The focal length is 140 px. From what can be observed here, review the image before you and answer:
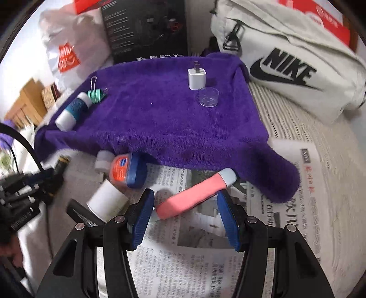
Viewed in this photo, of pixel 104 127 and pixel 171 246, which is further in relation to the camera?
pixel 104 127

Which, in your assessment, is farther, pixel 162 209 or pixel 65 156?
pixel 65 156

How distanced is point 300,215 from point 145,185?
16.5 centimetres

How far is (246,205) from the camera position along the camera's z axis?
11.7 centimetres

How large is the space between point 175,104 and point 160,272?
0.200 meters

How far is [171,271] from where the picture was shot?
89 millimetres

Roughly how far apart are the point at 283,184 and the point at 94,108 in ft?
0.982

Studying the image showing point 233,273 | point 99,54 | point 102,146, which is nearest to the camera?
point 233,273

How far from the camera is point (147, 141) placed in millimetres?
119

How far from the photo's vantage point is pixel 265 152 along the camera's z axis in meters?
0.101

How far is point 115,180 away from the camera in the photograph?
0.121 metres

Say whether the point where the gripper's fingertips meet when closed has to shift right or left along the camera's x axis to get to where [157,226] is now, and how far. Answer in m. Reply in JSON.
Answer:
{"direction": "left", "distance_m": 0.027}

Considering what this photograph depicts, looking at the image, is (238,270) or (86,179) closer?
(238,270)

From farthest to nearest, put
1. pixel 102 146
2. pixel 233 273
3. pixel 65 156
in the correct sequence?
1. pixel 65 156
2. pixel 102 146
3. pixel 233 273

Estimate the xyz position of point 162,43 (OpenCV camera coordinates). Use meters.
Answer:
(-0.056, -0.268, 0.254)

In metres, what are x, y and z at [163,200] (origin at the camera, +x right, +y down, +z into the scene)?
(-0.020, 0.042, 0.125)

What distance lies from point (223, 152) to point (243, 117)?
58 mm

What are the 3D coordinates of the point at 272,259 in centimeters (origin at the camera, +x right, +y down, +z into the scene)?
(7.9, 9.4, 8.3)

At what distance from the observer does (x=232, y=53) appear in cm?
20.0

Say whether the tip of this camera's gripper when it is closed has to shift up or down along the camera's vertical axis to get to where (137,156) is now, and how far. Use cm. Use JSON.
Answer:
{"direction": "up", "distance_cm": 3.5}

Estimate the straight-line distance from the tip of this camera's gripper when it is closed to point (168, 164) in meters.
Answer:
0.035

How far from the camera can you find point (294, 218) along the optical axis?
0.101m

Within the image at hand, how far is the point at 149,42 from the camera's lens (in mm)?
252

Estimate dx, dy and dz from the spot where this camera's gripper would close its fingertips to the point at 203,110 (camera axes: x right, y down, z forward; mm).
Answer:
(22, -96, 51)

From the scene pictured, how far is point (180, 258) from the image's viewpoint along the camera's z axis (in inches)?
3.77

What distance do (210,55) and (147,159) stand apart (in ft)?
0.785

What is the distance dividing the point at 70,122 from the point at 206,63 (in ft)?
0.868
